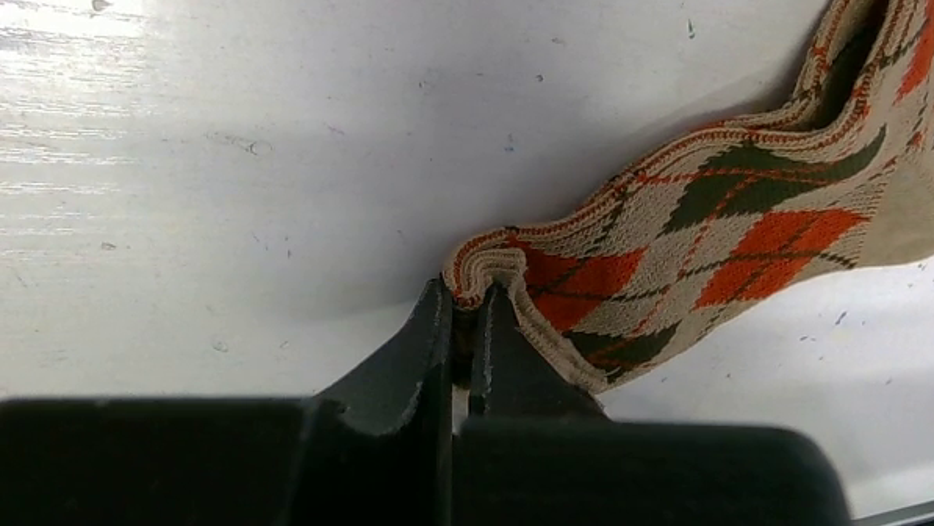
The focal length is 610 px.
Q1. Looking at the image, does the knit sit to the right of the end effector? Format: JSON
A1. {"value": true}

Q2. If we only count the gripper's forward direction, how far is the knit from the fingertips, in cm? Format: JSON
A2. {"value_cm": 2.7}

